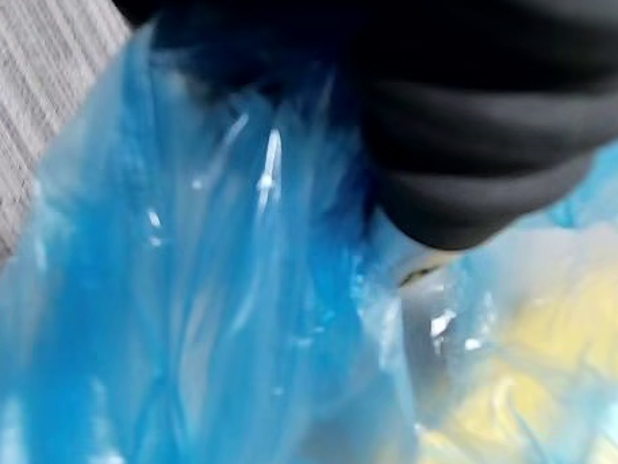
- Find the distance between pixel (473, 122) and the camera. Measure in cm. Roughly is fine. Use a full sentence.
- The distance from the camera to pixel (473, 122) is 5 centimetres.
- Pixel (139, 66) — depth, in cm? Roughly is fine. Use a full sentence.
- Pixel (139, 66) is at a depth of 7 centimetres.
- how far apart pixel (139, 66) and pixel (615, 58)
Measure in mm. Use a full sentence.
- A string stretched from pixel (139, 66) to pixel (615, 58) would measure 66 millimetres.
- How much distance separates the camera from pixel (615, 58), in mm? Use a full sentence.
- Pixel (615, 58) sits 44 millimetres from the camera.
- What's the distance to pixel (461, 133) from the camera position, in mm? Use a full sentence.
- From the viewpoint of this photo, pixel (461, 133) is 54 millimetres away.
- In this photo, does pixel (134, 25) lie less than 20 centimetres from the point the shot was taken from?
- yes
